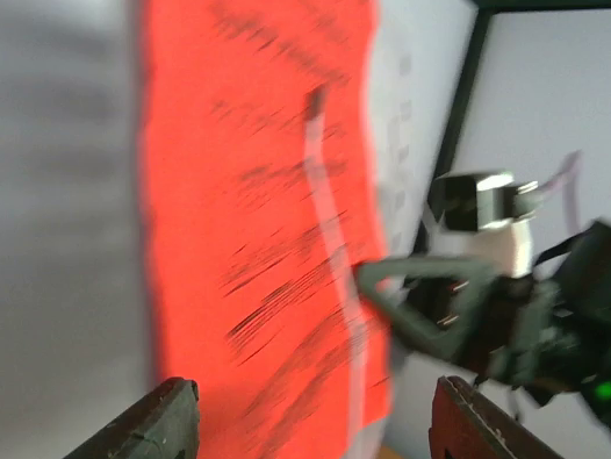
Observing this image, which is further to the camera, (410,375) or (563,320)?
(410,375)

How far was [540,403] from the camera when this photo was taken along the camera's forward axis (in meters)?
0.33

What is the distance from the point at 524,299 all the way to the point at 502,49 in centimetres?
76.1

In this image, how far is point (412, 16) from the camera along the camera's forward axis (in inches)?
26.79

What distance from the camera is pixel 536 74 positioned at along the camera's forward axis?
0.82 m

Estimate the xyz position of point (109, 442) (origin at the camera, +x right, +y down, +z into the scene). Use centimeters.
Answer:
(-2.8, 3.0, 6.4)

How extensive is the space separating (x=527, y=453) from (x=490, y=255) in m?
0.25

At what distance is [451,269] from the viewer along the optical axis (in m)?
0.26

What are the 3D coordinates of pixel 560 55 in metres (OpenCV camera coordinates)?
(0.446, -0.305, 0.792)

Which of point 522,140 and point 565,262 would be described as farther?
point 522,140

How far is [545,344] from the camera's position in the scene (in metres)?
0.28

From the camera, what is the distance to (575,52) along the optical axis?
77.5cm

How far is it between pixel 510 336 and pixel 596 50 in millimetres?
724

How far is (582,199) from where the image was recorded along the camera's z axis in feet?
2.52

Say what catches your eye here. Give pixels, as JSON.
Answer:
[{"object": "blurred red page", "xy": [254, 249]}]

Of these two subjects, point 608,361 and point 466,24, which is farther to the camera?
point 466,24

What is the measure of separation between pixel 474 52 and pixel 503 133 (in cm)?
16.9

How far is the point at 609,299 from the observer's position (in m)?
0.28
